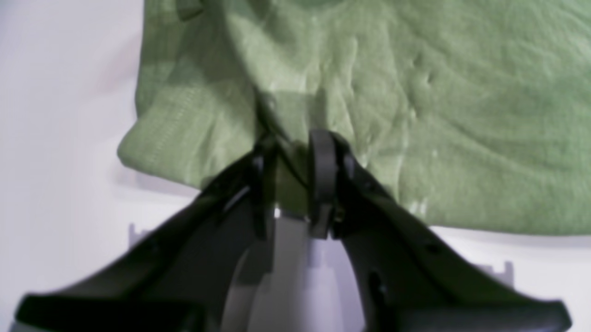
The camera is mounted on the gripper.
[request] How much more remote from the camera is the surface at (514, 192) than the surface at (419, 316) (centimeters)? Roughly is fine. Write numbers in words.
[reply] eight centimetres
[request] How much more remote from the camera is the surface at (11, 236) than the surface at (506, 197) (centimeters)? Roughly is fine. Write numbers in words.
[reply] two centimetres
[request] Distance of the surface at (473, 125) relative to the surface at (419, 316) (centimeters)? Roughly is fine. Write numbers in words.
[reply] twelve centimetres
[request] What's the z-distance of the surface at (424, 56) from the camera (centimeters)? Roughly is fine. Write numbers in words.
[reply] thirteen centimetres
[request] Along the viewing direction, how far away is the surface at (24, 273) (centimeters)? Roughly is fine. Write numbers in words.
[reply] fourteen centimetres
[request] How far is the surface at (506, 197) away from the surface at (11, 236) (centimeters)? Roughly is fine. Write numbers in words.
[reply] twenty-six centimetres
